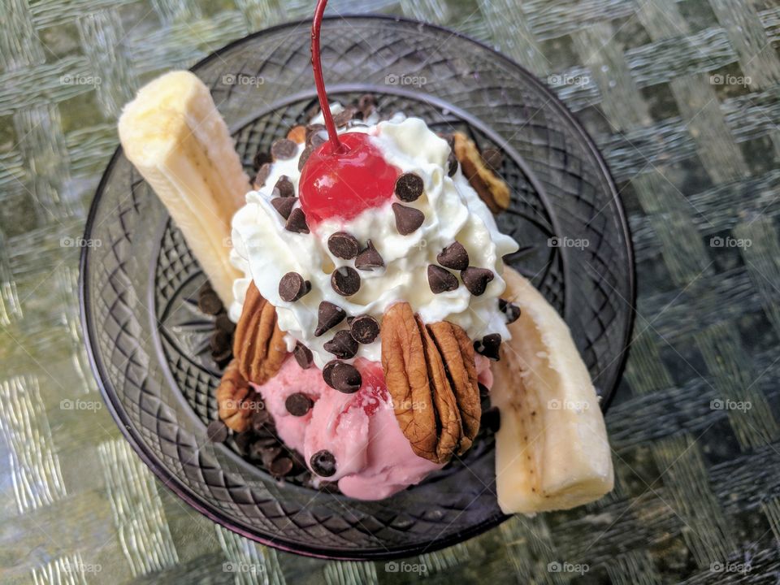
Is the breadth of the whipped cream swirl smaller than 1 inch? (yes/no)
no
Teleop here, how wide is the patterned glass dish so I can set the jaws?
5.6 inches wide.
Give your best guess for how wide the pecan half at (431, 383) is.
The pecan half at (431, 383): about 0.8 inches.
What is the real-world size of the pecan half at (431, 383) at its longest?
About 1.4 inches.
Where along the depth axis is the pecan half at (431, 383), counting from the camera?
The pecan half at (431, 383) sits about 8.5 inches away.
